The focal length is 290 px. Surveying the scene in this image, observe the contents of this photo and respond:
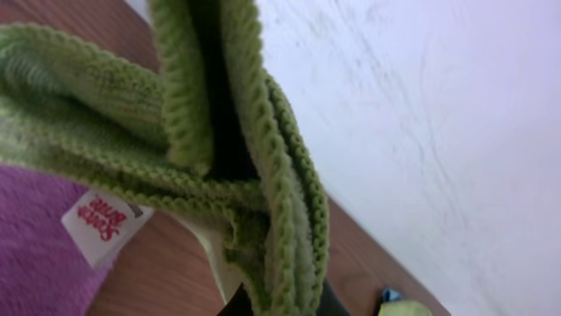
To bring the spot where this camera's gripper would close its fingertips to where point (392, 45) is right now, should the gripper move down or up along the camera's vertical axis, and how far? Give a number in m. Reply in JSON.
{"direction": "up", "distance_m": 0.136}

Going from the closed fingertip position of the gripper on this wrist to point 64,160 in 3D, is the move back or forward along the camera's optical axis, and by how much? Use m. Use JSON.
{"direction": "back", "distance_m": 0.027}

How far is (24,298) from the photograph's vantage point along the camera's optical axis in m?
0.15

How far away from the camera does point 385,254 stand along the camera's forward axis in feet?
1.90

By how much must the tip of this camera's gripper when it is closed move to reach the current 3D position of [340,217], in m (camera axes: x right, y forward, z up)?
(0.096, 0.371, -0.062)

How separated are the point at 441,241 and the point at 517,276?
0.673 feet

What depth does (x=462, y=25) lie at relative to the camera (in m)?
0.23

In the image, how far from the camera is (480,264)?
586 mm

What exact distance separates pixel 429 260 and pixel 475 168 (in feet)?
1.17

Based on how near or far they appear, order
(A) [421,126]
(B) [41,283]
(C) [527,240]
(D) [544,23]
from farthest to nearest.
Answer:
1. (C) [527,240]
2. (A) [421,126]
3. (D) [544,23]
4. (B) [41,283]

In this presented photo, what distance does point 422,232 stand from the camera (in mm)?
530

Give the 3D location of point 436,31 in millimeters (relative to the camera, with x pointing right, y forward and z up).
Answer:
(129, 237, 107)

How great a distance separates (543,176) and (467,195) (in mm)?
89

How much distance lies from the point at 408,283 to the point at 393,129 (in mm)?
482

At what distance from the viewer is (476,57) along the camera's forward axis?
0.25 m

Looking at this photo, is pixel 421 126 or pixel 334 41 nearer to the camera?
pixel 334 41

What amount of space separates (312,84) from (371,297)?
0.40 meters

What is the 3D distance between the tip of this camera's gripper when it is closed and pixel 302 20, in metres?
0.23

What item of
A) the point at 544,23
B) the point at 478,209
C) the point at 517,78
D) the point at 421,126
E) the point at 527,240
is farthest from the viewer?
the point at 527,240

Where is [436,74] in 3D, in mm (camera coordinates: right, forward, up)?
(146, 268, 80)

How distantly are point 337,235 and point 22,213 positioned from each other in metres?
0.39

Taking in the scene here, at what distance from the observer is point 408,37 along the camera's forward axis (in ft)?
0.81

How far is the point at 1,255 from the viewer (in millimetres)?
143

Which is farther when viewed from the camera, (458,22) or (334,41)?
(334,41)

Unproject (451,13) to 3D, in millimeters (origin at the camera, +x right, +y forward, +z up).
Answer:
(134, 223, 115)

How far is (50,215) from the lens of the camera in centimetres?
15.7

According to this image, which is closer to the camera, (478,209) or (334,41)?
(334,41)
